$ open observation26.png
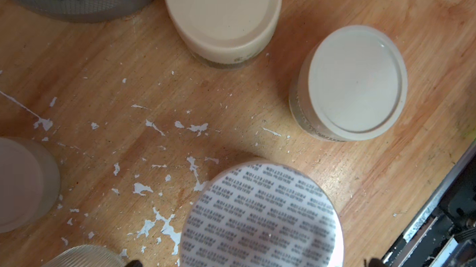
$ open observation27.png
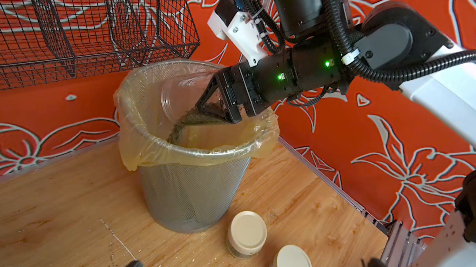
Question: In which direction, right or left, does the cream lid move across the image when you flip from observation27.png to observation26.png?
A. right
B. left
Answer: A

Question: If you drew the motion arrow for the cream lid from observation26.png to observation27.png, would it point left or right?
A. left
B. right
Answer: A

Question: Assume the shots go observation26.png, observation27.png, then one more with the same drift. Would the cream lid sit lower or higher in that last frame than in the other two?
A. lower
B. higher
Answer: A

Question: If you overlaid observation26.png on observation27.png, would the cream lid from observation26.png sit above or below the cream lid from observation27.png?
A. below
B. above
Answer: B

